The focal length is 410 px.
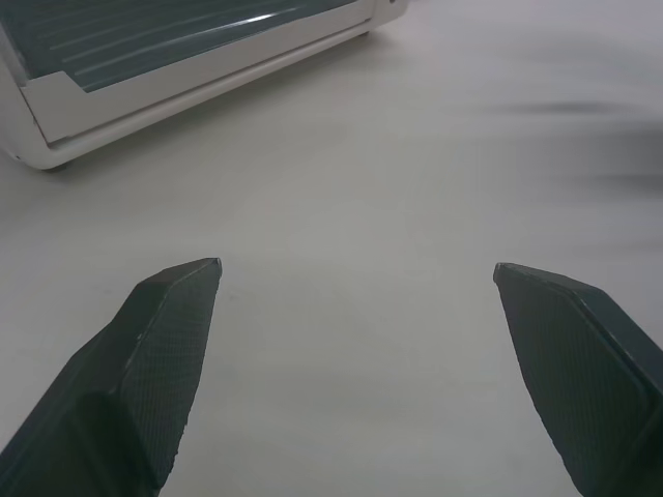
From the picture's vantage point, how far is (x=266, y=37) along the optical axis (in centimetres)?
24.3

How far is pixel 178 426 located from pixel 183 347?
0.01m

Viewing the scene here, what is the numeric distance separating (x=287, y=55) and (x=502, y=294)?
0.22 m

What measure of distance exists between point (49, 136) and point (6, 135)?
0.62 inches

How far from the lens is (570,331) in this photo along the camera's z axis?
2.83 inches

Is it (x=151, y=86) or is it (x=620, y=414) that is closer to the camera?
(x=620, y=414)

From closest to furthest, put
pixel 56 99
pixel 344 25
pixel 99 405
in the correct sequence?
pixel 99 405 → pixel 56 99 → pixel 344 25

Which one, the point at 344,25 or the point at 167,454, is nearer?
the point at 167,454

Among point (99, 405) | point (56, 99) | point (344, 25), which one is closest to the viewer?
point (99, 405)

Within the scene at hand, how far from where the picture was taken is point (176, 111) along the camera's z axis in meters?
0.22

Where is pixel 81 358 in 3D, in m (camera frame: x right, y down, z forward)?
(-0.039, 0.017, 0.063)

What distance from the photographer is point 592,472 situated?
0.214ft

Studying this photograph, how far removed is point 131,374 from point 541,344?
0.07m

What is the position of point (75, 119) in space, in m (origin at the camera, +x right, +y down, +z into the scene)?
(-0.120, -0.061, 0.189)

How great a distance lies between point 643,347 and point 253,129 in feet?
0.71

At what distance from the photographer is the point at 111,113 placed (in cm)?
19.8

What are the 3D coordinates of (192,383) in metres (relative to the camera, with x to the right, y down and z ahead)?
(-0.028, 0.027, 0.081)

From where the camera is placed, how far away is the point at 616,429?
2.40 inches

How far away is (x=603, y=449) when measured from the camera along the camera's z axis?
0.207 ft

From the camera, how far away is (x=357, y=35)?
331mm

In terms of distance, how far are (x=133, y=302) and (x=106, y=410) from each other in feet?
0.06

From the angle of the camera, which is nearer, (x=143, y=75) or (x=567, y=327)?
(x=567, y=327)

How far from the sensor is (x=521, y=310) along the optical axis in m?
0.09
